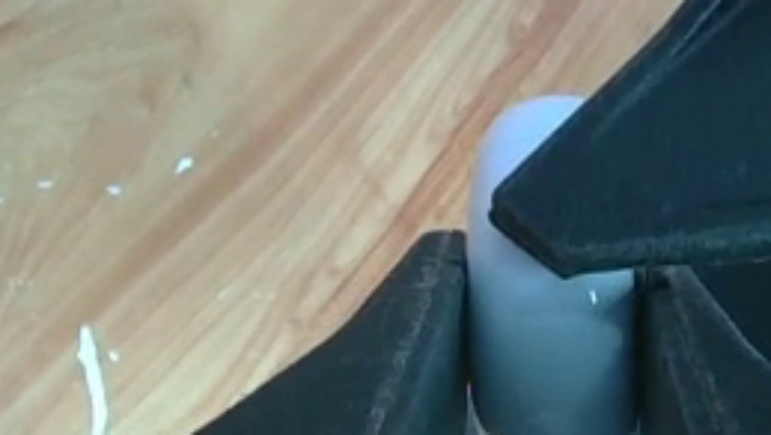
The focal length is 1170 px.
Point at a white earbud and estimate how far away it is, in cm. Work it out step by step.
Position in the image: (549, 338)
Edge pixels: (469, 295), (633, 291)
Size in the image = sqrt((633 - 469)^2 + (295 - 291)^2) = 164 px
Real size: about 1.8 cm
Depth = focal length * real size / size in the image = 1170 * 1.8 / 164 = 12.8 cm
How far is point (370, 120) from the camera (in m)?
0.42
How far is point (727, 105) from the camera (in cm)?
12.7
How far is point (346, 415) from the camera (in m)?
0.09
